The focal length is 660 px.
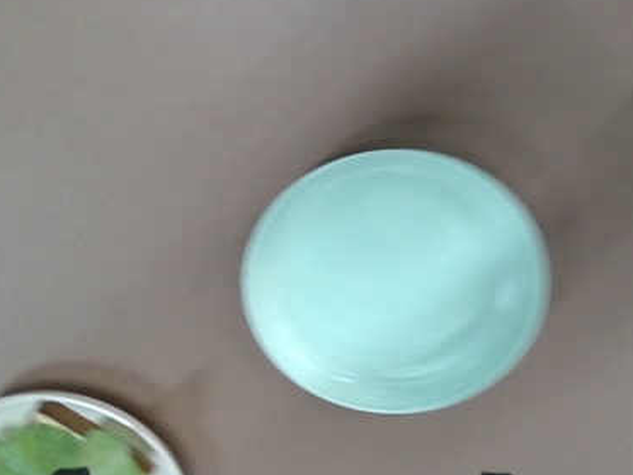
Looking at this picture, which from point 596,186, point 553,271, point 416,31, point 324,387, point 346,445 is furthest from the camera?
point 346,445

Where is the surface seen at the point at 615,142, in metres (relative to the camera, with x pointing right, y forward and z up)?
(0.188, 0.409, 0.060)

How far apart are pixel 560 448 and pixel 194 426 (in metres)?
0.292

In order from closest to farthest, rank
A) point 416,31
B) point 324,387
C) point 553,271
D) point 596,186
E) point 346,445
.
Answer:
point 416,31
point 596,186
point 553,271
point 324,387
point 346,445

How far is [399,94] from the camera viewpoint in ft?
1.339

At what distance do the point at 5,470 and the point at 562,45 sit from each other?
529mm

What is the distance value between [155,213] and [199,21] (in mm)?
133

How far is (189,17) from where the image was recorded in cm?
40.0

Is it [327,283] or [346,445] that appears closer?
[327,283]

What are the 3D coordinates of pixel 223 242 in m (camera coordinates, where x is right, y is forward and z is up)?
(-0.064, 0.460, -0.004)

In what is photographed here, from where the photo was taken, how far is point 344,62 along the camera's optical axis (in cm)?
40.3

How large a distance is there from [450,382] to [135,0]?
33.0 centimetres

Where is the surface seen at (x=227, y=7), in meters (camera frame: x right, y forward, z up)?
(-0.053, 0.395, 0.137)

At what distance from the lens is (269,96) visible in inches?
16.36

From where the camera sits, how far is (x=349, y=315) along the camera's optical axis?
0.468m

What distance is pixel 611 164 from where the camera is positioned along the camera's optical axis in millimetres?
415

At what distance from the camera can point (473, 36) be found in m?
0.390

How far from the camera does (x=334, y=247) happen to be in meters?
0.447

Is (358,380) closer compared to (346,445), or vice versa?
(358,380)

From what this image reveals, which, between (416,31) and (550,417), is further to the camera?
(550,417)

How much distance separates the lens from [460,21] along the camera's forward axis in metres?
0.387

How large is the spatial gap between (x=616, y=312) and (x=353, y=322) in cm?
18.7

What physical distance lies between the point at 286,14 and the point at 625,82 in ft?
0.683
